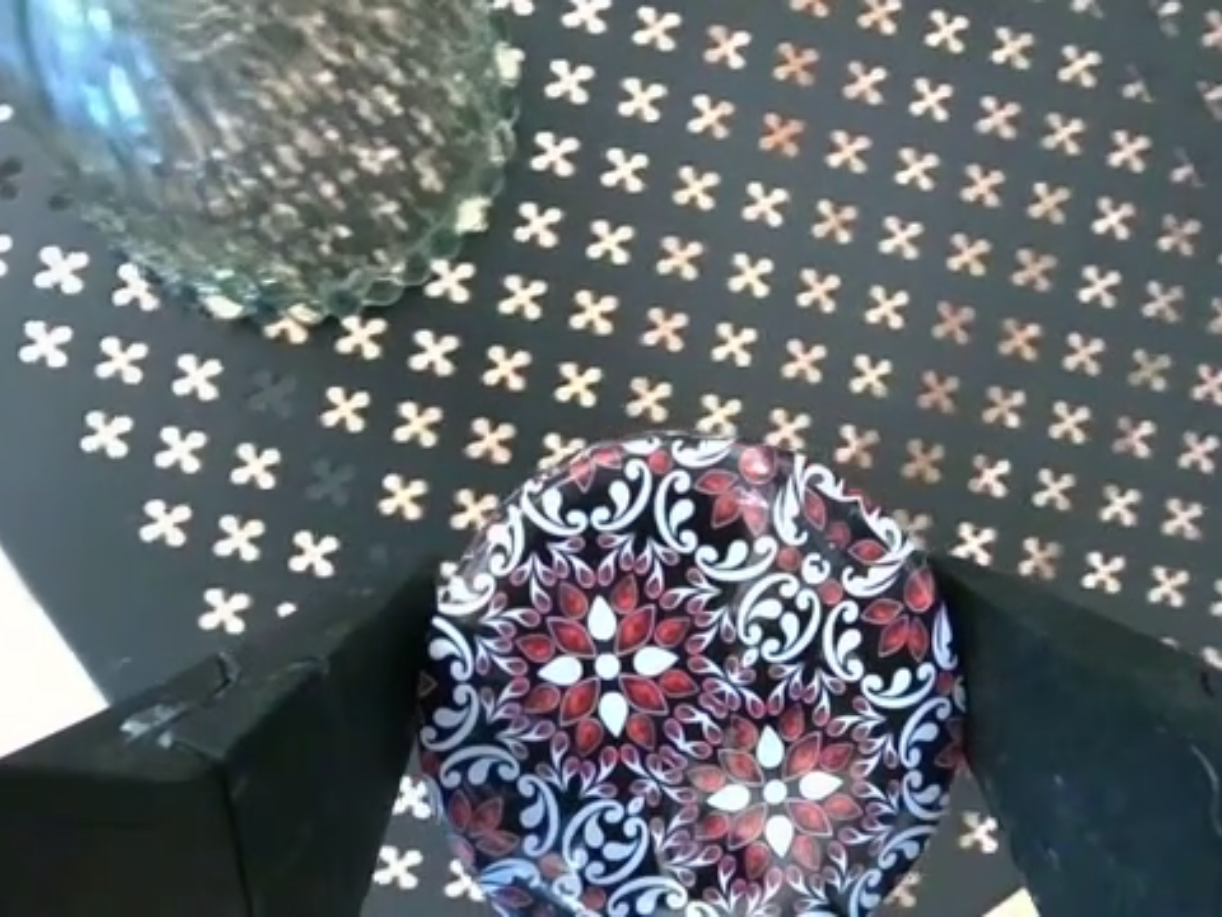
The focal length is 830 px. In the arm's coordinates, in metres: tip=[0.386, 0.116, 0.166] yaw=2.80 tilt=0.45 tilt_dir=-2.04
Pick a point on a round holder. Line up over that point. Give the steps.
Round holder: pixel (696, 676)
Spot straight below the gripper: (685, 611)
Offset right in the image ≈ -0.002 m
Offset up in the image ≈ -0.006 m
Image right, in the arm's axes = (cos(yaw), sin(yaw)) = (cos(2.80), sin(2.80)) = (-0.942, 0.335)
Image up, in the arm's axes = (-sin(yaw), cos(yaw)) = (-0.335, -0.942)
Move = offset right × image right + offset up × image up = -0.002 × (-0.942, 0.335) + (-0.006) × (-0.335, -0.942) = (0.004, 0.005) m
Goal = tip + move = (0.386, 0.116) + (0.004, 0.005) = (0.390, 0.121) m
Length of the move = √(0.004² + 0.005²) = 0.006 m
Lined up before the move (within 0.02 m)? 0.006 < 0.02, so yes
